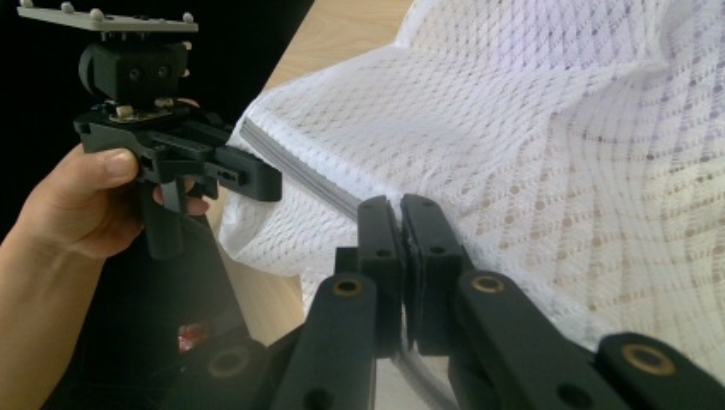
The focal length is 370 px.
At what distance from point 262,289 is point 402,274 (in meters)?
0.257

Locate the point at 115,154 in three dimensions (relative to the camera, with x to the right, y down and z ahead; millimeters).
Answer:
(-137, -28, 205)

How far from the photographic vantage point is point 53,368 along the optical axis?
11.01 inches

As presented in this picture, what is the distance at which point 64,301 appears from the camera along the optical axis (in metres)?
0.248

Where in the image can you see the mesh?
(554, 146)

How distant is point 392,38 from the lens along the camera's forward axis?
0.979ft

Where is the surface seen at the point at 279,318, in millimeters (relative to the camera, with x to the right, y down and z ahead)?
(-62, 86, 279)

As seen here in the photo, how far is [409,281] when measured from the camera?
3.13 inches

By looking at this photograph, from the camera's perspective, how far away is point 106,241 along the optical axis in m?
0.237

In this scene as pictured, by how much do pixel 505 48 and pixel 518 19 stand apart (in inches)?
0.56

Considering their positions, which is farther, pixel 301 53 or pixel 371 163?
pixel 301 53

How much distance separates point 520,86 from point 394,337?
146 millimetres

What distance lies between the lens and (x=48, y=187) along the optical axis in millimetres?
204

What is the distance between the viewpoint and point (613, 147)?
138mm

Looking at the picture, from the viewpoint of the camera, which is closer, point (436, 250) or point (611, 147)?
point (436, 250)

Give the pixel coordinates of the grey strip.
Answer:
[291, 168]

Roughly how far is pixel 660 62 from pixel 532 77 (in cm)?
5.0

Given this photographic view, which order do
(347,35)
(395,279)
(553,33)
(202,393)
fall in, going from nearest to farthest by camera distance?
(202,393) → (395,279) → (553,33) → (347,35)

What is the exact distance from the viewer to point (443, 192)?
0.109 metres
